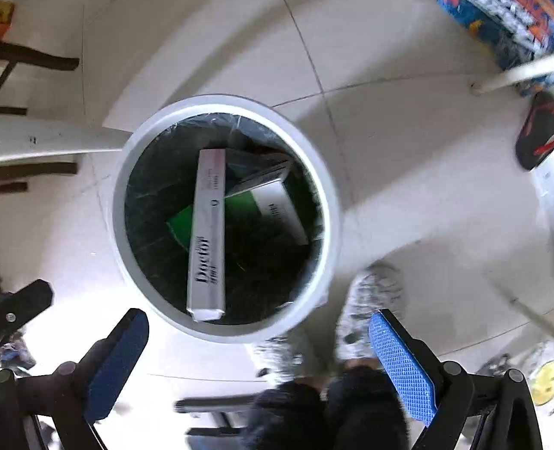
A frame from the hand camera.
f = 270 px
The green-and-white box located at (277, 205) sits 29.4 centimeters from the camera.
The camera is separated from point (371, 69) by 41.5 centimeters.
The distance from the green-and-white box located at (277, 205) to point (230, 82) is 33.0 centimeters.
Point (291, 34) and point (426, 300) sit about 59.4 centimeters from each other.
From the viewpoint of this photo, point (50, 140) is 28.1 centimeters away.
